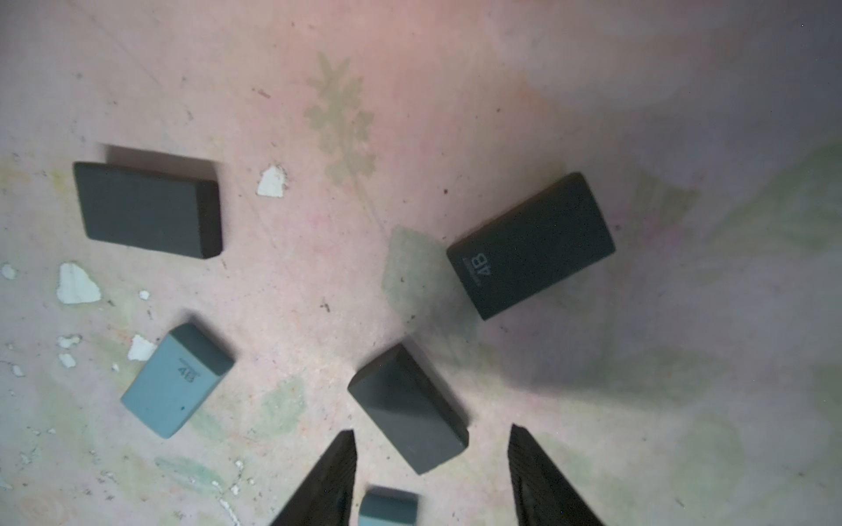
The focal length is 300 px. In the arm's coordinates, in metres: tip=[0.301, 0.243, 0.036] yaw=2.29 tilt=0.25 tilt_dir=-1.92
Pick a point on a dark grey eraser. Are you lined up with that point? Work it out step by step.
Dark grey eraser: pixel (408, 414)
Spot straight below the gripper: (430, 411)
Offset right in the image ≈ -0.008 m
Offset up in the image ≈ -0.002 m
Image right, in the arm's axes = (cos(yaw), sin(yaw)) = (cos(2.29), sin(2.29)) = (-0.659, 0.752)
Image up, in the arm's axes = (-sin(yaw), cos(yaw)) = (-0.752, -0.659)
Move = offset right × image right + offset up × image up = -0.008 × (-0.659, 0.752) + (-0.002) × (-0.752, -0.659) = (0.007, -0.005) m
Goal = tip + move = (0.301, 0.243) + (0.007, -0.005) = (0.308, 0.238) m
Distance to move = √(0.007² + (-0.005)²) = 0.009 m
Lined up (within 0.02 m)? 0.009 < 0.02, so yes
